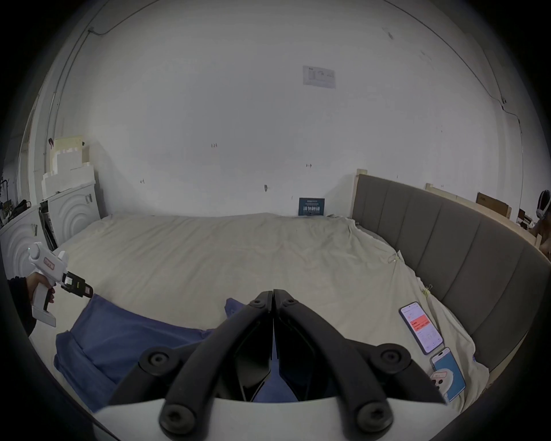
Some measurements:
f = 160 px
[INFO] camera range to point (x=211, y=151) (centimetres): 93.1
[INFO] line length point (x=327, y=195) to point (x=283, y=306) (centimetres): 105.3
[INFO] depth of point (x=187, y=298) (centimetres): 37.6
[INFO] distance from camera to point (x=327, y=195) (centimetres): 105.2
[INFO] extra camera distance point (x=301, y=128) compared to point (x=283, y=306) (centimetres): 81.9
